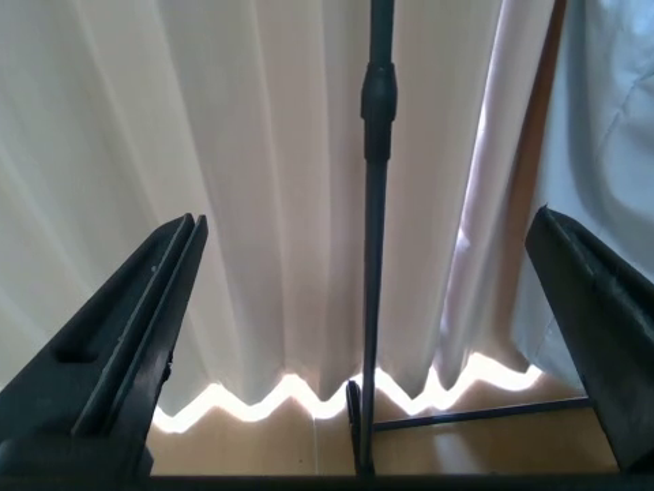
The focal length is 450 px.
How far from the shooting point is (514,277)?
2.503 feet

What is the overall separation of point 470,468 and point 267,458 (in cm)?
41.8

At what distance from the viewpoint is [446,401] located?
980mm

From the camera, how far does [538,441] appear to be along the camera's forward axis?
3.007ft

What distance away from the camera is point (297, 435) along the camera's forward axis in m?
0.92

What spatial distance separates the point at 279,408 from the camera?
96.5cm

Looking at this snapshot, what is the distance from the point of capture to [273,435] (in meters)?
0.93

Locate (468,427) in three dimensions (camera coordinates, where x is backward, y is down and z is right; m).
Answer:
(-0.946, 0.396, 0.307)

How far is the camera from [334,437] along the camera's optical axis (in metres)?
0.92

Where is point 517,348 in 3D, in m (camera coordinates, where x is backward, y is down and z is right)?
(-0.900, 0.213, 0.393)

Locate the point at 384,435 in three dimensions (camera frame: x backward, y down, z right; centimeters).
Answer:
(-94.1, 40.9, 12.5)

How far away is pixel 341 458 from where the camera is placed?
886 mm

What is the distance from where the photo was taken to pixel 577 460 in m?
0.88
